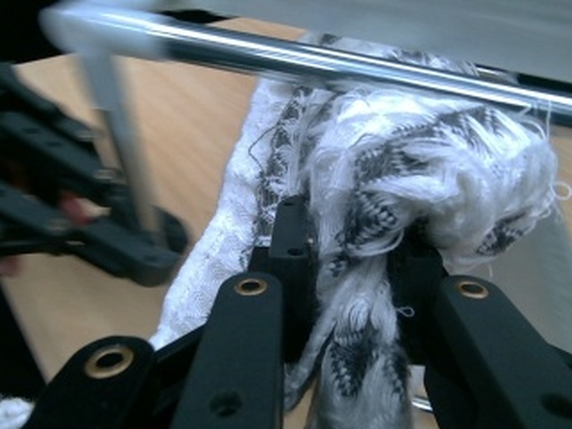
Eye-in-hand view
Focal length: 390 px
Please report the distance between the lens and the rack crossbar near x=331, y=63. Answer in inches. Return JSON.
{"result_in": 3.5}
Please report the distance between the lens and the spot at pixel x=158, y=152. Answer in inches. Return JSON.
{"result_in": 14.2}
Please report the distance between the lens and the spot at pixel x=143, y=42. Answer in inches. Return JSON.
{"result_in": 4.3}
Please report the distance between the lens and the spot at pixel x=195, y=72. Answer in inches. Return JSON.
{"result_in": 18.5}
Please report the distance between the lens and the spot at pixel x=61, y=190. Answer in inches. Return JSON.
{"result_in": 7.7}
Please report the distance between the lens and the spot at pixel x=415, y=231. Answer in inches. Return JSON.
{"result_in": 3.3}
